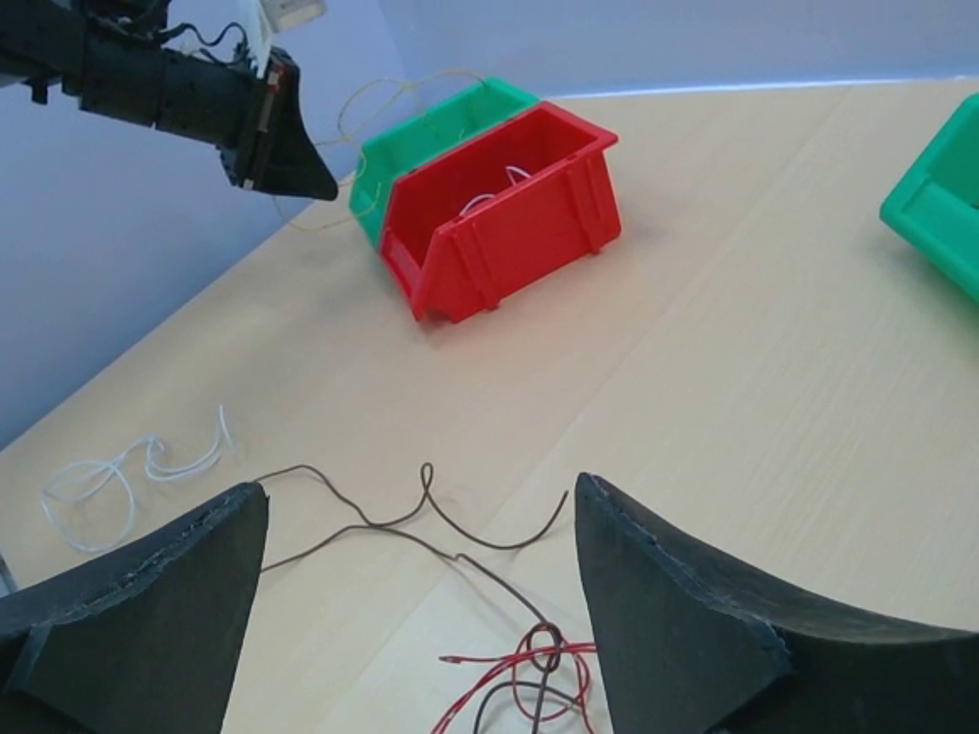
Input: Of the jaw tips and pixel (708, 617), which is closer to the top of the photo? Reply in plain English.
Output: The jaw tips are closer to the top edge than pixel (708, 617).
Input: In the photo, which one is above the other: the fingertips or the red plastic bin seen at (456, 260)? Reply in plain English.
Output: In the photo, the red plastic bin seen at (456, 260) is above the fingertips.
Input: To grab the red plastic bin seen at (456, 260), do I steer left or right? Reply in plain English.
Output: Relative to my fingers, the red plastic bin is on my right.
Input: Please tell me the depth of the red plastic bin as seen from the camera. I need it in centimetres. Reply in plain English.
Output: The camera's distance to the red plastic bin comes out to 46.0 cm.
